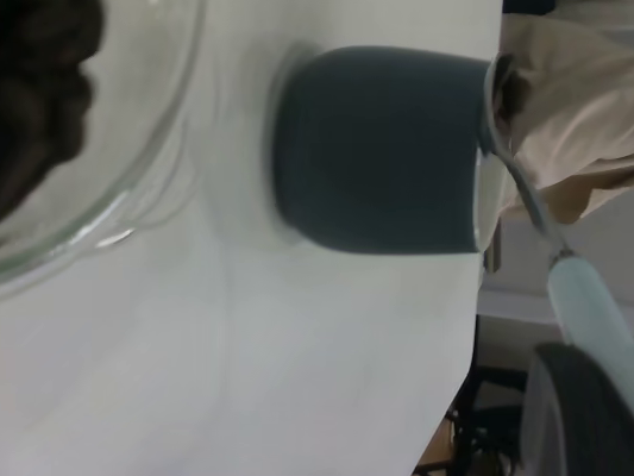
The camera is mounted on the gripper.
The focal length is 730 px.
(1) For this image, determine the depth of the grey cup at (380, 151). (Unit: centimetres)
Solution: 28.5 centimetres
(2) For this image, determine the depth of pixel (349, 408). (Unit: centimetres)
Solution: 47.2 centimetres
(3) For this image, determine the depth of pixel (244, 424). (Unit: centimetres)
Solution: 34.2 centimetres
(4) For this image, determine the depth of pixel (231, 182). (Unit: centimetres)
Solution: 30.0 centimetres
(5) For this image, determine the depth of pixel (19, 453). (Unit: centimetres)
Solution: 21.0 centimetres
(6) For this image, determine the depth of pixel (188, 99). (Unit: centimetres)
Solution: 26.5 centimetres
